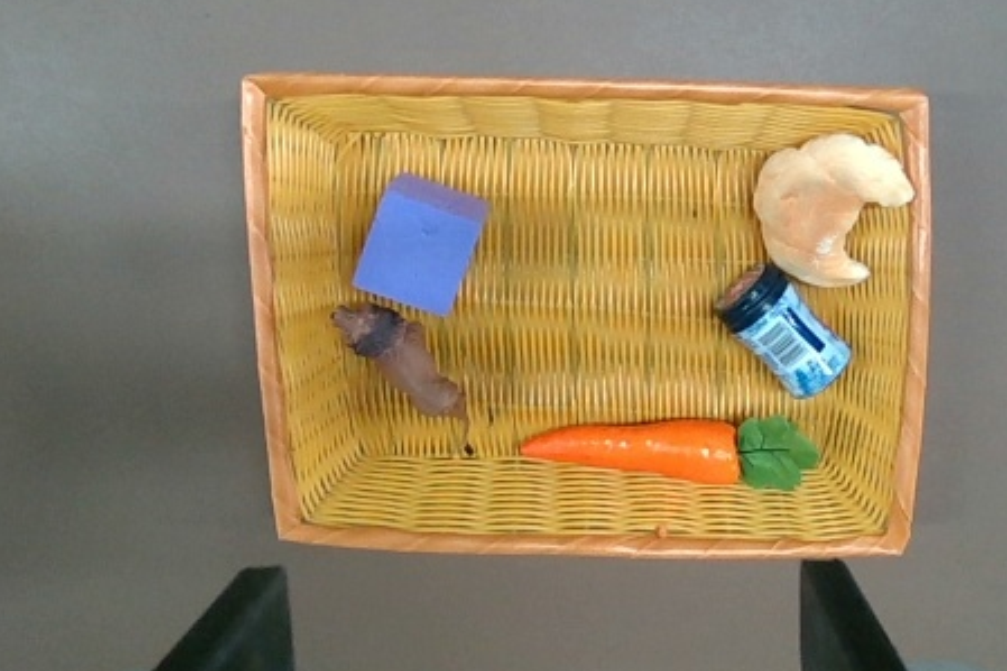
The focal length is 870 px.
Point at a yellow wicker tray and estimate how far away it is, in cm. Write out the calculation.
Pixel: (613, 182)
Opposite edges: (256, 310), (926, 325)
Size in pixels = √((926 - 256)² + (325 - 310)²) = 670 px
Actual size ≈ 39.5 cm
Depth = focal length × actual size / size in pixels = 870 × 39.5 / 670 = 51.3 cm
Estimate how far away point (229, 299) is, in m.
0.576
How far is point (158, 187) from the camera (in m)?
0.565
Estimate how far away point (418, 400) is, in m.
0.531
